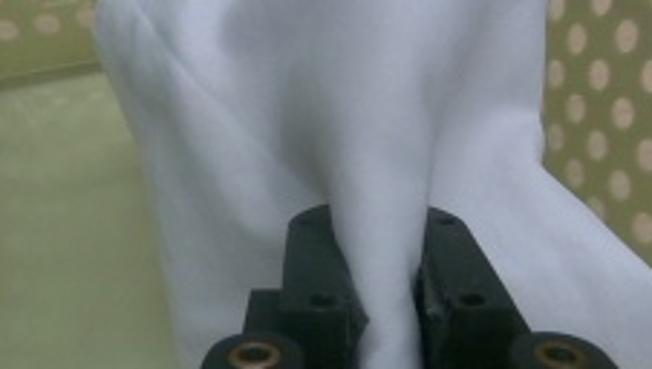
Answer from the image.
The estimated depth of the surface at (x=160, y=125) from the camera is 14.7 cm.
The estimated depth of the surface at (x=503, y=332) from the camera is 7.7 cm.
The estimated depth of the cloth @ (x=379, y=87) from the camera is 9.6 cm.
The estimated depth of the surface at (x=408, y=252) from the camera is 9.0 cm.
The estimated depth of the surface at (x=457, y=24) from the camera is 10.6 cm.
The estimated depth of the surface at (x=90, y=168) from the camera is 22.4 cm.
